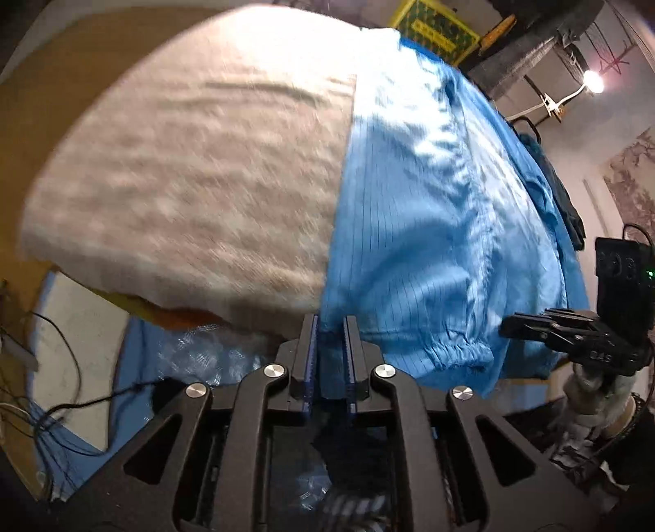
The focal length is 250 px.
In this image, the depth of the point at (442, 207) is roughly 189 mm.
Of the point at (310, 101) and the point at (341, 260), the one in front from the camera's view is the point at (341, 260).
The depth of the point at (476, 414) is 52 mm.
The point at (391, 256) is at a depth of 149 mm.
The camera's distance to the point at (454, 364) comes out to 126 mm.
